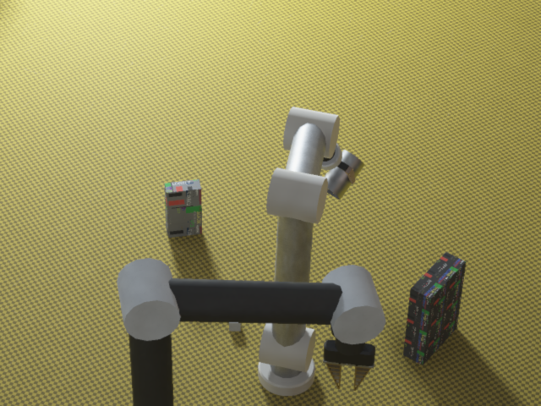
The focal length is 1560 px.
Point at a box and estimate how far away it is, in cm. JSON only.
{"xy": [434, 308], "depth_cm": 366.2}
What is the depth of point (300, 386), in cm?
367.3
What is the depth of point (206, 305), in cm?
292.2
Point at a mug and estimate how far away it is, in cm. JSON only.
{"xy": [341, 177], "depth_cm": 392.3}
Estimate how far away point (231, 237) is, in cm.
409.8
